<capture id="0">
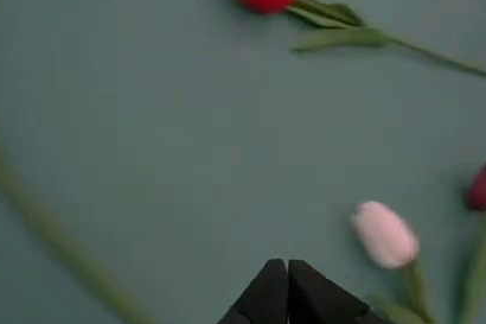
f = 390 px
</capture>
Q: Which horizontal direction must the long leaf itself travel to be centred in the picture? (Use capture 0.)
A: left
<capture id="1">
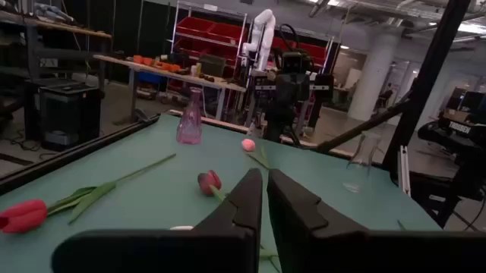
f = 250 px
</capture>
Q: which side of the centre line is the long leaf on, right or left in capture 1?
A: left
